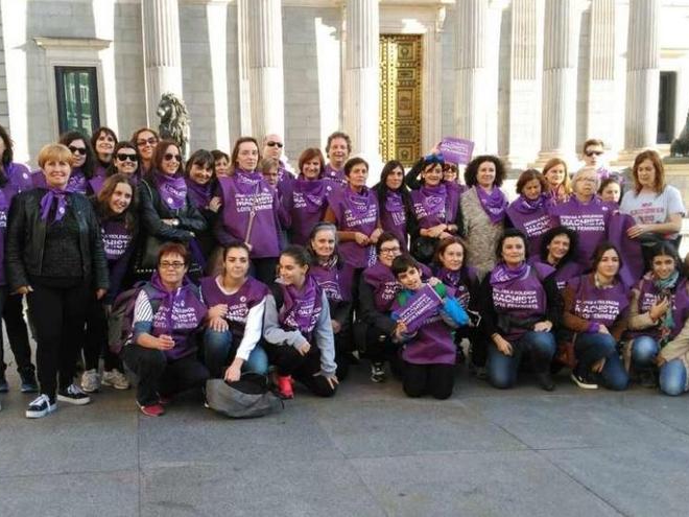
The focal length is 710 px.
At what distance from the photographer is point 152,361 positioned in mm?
5079

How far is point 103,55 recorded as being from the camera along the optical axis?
835 inches

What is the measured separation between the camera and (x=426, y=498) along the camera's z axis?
3.87 meters

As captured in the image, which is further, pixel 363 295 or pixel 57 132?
pixel 57 132

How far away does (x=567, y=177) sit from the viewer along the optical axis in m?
7.50

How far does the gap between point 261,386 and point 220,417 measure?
1.20ft

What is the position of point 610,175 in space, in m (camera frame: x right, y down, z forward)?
(2.68, -0.83, 7.33)

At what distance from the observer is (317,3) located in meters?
22.7

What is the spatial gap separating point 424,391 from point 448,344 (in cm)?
43

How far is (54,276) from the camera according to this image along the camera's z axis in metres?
5.06

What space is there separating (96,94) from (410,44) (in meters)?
10.3

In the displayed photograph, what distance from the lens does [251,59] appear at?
20.3 metres

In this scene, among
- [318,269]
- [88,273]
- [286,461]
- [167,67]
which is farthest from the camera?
[167,67]

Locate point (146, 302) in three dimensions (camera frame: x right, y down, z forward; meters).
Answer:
(-1.48, 0.33, 5.27)

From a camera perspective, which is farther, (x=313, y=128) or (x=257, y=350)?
(x=313, y=128)

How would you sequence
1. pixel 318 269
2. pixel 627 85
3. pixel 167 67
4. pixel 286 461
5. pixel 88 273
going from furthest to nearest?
1. pixel 627 85
2. pixel 167 67
3. pixel 318 269
4. pixel 88 273
5. pixel 286 461

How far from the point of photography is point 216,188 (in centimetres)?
631

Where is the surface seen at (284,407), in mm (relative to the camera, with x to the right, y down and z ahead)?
(-464, 1150, 5457)

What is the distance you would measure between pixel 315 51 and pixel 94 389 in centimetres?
1887

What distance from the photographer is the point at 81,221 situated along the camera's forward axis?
5112mm

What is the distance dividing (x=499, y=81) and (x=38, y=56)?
580 inches

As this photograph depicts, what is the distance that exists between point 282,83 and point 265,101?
1014 mm

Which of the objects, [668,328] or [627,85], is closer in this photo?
[668,328]
